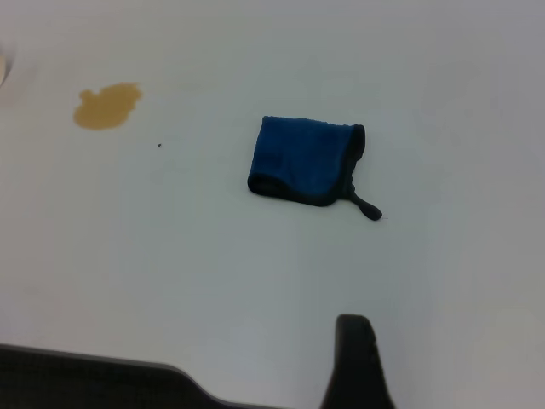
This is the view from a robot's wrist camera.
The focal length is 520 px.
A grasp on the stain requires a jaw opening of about 8 cm.
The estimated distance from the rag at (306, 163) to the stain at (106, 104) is 25 cm.
